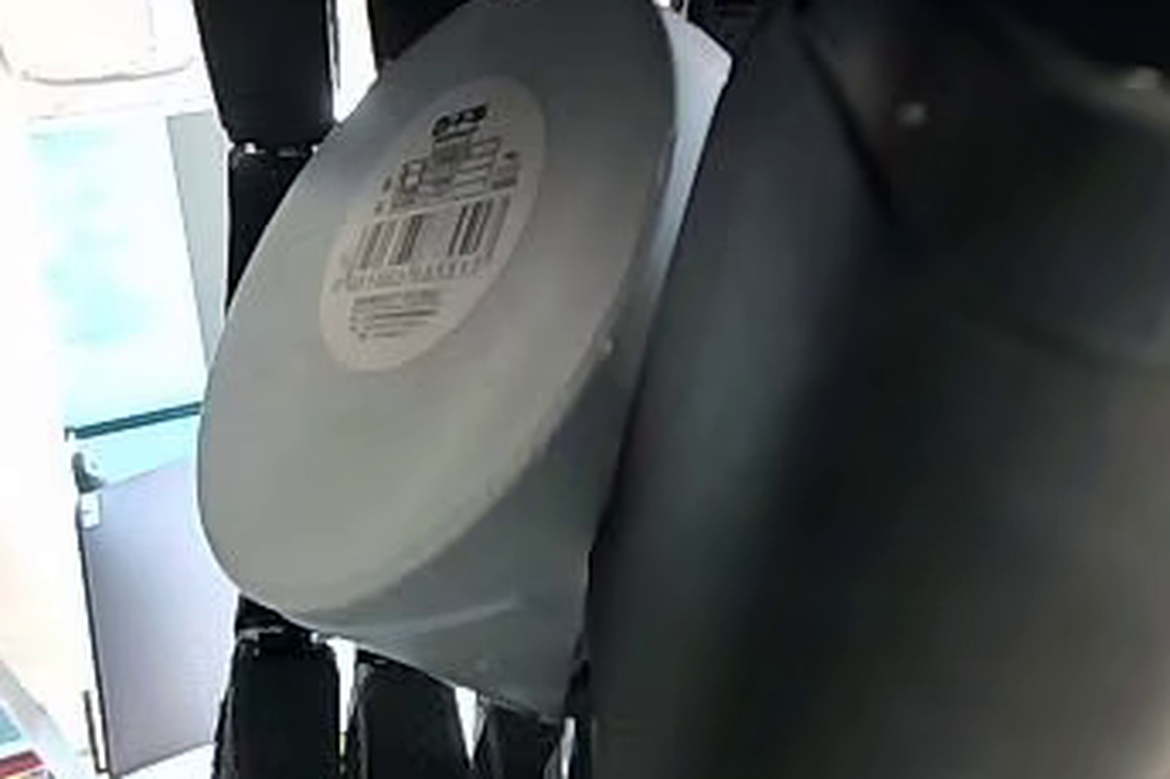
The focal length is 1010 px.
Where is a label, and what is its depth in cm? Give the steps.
Location: (430, 239)
Endpoints: (343, 361), (528, 92)
Size in pixels = sqrt((528 - 343)^2 + (361 - 92)^2) = 326 px
True size: about 3.3 cm
Depth = focal length * true size / size in pixels = 1010 * 3.3 / 326 = 10.2 cm
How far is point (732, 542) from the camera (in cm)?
5.8
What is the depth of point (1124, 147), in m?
0.044
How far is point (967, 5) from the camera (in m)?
0.050
